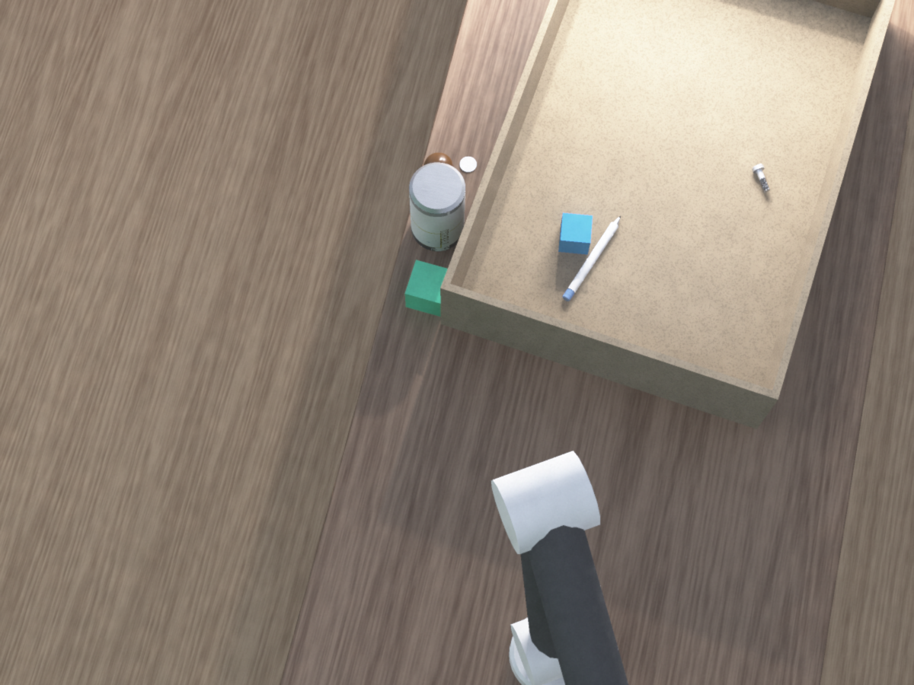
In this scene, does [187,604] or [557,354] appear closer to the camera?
[557,354]

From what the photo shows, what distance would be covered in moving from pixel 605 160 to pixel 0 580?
1.359 m

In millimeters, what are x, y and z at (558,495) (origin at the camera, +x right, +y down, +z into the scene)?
(88, 133, 1305)

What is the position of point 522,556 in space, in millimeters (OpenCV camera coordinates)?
(61, 201, 1408)

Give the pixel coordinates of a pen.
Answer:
(591, 259)

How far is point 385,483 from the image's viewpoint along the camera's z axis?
1.763 meters

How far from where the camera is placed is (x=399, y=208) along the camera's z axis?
9.293 feet

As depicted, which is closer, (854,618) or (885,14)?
(885,14)

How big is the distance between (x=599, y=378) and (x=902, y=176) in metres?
1.306

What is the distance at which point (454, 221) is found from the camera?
5.866ft

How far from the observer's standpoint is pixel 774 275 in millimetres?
1851

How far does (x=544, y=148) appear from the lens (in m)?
1.905

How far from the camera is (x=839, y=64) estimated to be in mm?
1949

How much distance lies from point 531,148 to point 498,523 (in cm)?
48.5

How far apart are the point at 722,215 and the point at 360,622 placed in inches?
26.48

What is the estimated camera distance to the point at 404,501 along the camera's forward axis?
1756 mm

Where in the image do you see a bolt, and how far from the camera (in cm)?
[761, 176], 188.3 cm

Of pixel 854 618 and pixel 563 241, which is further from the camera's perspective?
pixel 854 618

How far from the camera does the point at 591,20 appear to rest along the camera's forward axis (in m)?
1.968
